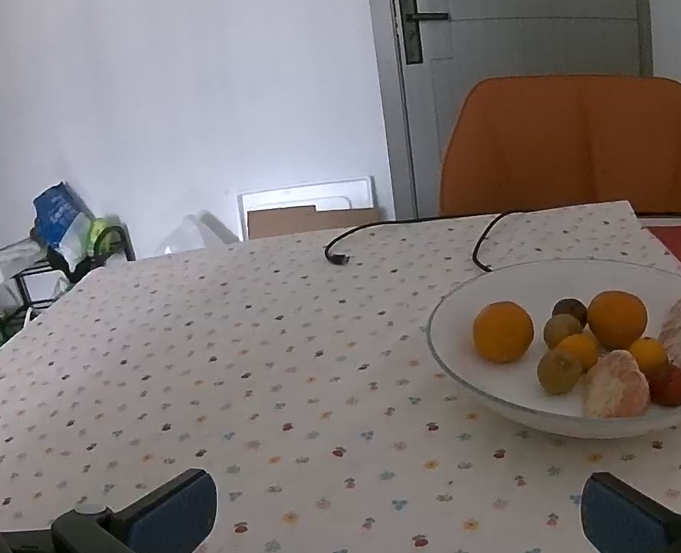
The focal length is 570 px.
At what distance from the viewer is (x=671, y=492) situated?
9.27 inches

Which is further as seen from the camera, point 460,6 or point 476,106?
point 460,6

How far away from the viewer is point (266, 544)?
10.10 inches

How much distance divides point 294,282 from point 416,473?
30.1cm

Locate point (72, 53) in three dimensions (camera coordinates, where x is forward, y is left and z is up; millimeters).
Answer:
(1828, 989, 833)

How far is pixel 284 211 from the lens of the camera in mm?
1906

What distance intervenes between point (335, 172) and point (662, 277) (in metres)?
1.58

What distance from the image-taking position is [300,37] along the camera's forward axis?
1.74 metres

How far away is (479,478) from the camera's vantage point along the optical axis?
27.6cm

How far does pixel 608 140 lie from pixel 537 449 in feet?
2.21

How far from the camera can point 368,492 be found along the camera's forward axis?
28.1 centimetres

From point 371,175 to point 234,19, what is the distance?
0.71 m

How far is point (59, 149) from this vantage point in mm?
1976

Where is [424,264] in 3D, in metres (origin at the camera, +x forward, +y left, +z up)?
(0.557, -0.082, 0.012)

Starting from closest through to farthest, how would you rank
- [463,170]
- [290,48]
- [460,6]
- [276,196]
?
1. [463,170]
2. [460,6]
3. [290,48]
4. [276,196]

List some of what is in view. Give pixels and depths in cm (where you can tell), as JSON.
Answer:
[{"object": "thin black cable", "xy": [390, 222]}, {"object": "round orange", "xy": [502, 332], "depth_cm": 35.2}, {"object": "orange chair", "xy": [587, 139], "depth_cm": 81.2}, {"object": "bowl", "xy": [456, 354]}, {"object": "flat cloth", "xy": [265, 384], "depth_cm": 40.0}]

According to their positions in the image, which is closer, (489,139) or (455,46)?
(489,139)

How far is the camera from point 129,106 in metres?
1.89
